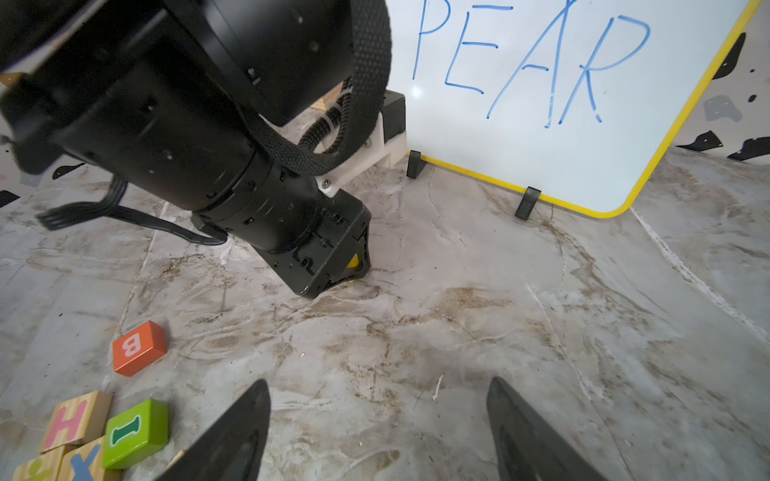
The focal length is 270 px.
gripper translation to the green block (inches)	left by 6.5; down by 4.0; forward by 1.8
